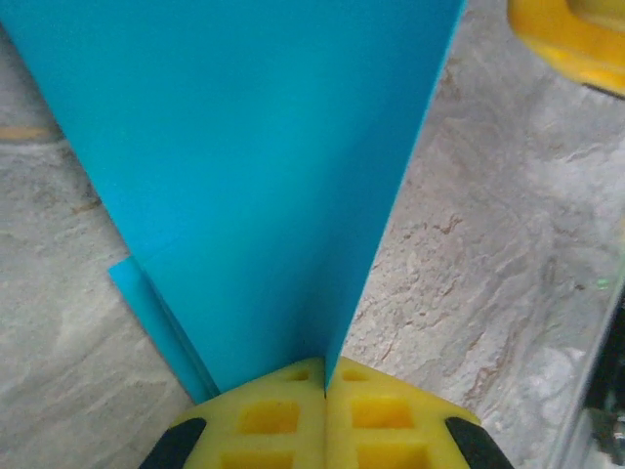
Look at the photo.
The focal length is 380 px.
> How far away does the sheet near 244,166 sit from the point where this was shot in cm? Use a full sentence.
Along the camera's viewing axis, the sheet near 244,166 is 7.4 cm out.
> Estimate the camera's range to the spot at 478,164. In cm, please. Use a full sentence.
Measured from the camera, the spot at 478,164 is 14.0 cm away.
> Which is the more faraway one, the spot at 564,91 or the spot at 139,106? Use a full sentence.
Of the pair the spot at 564,91 and the spot at 139,106, the one farther out is the spot at 564,91.
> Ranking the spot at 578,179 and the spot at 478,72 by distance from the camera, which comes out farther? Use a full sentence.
Checking the spot at 578,179 against the spot at 478,72, the farther from the camera turns out to be the spot at 578,179.
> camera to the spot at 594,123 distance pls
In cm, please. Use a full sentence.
In camera coordinates, the spot at 594,123 has a depth of 21.7 cm.
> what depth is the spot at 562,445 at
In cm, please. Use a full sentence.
The camera sees the spot at 562,445 at a depth of 20.3 cm.
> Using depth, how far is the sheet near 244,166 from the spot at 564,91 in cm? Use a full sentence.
The real-world distance between the sheet near 244,166 and the spot at 564,91 is approximately 18.9 cm.
